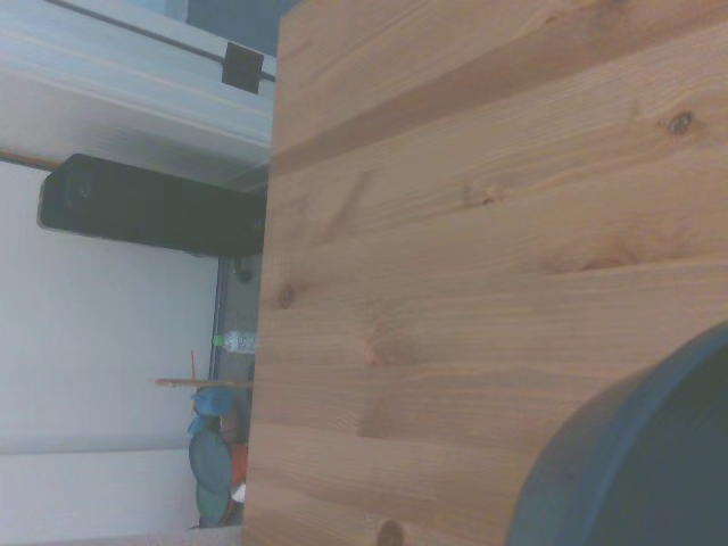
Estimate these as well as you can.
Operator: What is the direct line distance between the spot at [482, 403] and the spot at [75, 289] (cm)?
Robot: Approximately 192.5 cm.
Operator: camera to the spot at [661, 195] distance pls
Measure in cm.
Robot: Approximately 31.4 cm.
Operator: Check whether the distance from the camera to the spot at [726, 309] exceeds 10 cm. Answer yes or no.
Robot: Yes.
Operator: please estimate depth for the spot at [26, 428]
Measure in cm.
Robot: Approximately 197.9 cm.
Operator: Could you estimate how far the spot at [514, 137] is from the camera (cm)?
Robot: Approximately 39.0 cm.
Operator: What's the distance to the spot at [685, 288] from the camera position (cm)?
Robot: Approximately 30.0 cm.
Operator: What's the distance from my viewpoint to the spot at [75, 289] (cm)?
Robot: Approximately 207.9 cm.
